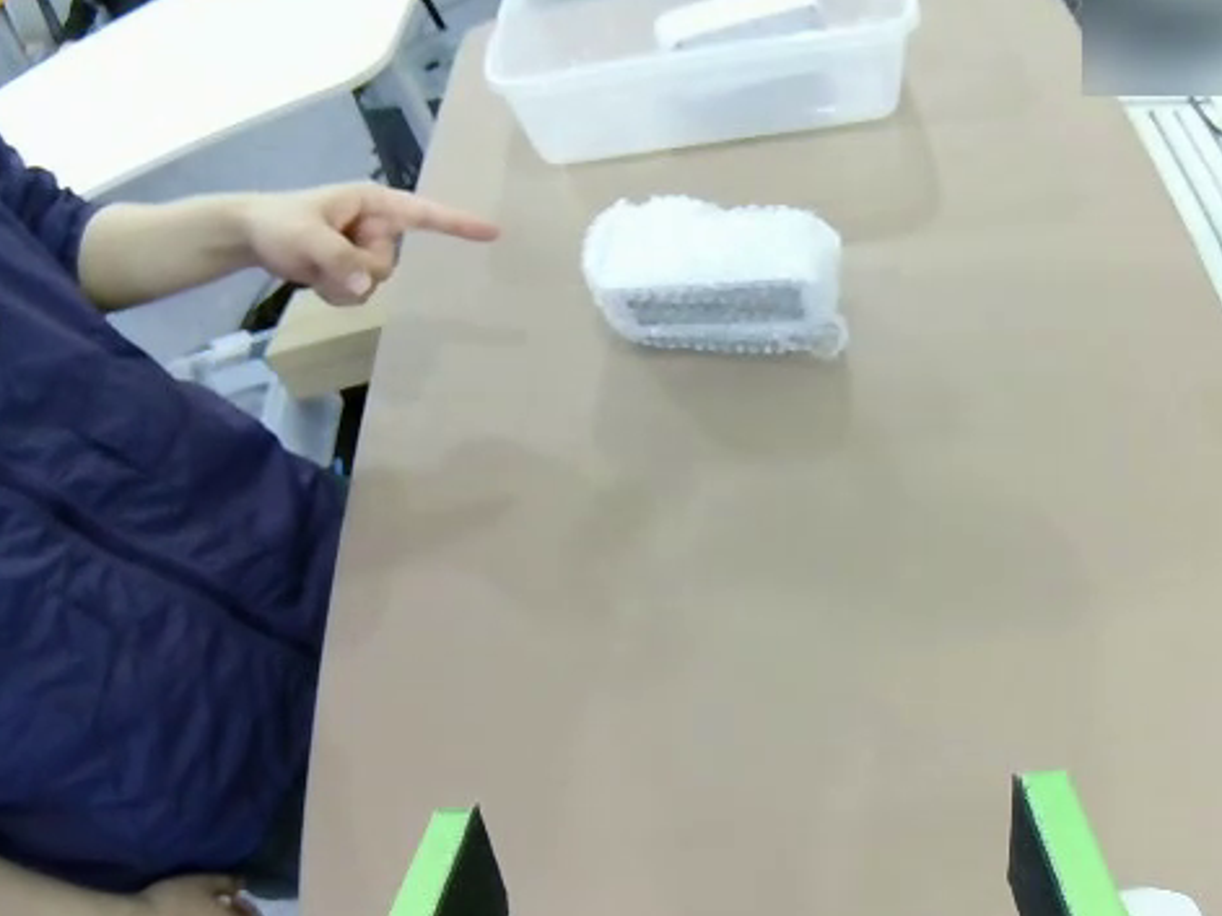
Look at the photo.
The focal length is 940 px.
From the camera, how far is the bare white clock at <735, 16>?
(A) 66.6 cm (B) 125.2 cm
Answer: (A) 66.6 cm
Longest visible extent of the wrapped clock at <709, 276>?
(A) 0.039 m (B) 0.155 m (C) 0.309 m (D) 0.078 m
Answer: (B) 0.155 m
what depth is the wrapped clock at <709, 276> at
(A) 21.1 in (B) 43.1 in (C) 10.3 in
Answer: (A) 21.1 in
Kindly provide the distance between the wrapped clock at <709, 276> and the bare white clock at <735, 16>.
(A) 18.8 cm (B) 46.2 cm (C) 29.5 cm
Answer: (C) 29.5 cm
